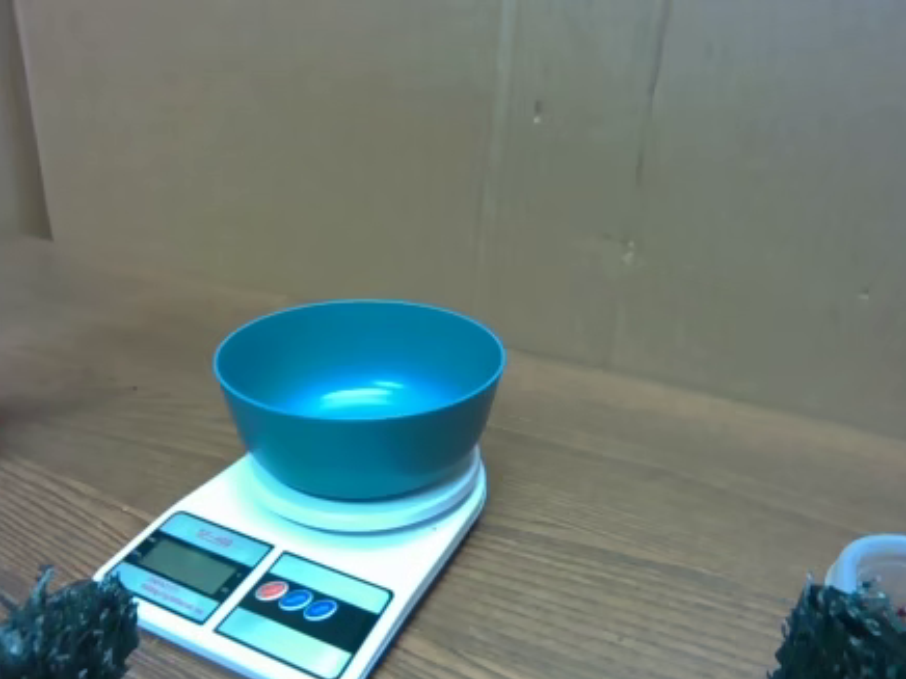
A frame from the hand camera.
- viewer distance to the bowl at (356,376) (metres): 0.47
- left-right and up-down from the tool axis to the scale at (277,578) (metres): left by 0.09, down by 0.16
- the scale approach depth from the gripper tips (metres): 0.19
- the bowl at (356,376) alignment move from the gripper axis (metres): left by 0.08, down by 0.13
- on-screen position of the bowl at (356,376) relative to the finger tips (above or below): above
